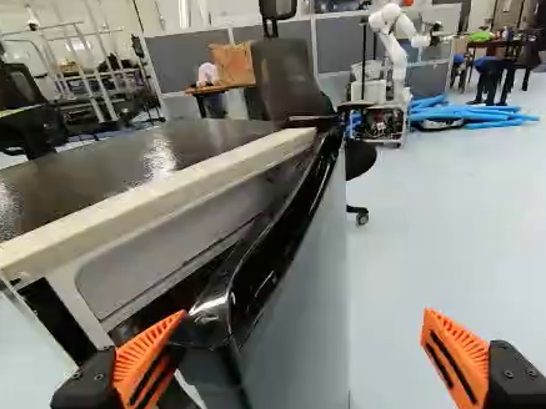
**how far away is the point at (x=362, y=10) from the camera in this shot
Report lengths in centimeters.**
about 352.0 cm

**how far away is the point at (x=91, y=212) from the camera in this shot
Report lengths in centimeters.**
about 29.2 cm

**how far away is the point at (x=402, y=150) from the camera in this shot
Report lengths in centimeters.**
about 293.4 cm

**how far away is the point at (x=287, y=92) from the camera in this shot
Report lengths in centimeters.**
about 168.8 cm

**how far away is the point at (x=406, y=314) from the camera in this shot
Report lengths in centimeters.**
about 106.5 cm

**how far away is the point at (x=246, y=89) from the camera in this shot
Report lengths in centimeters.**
about 350.0 cm

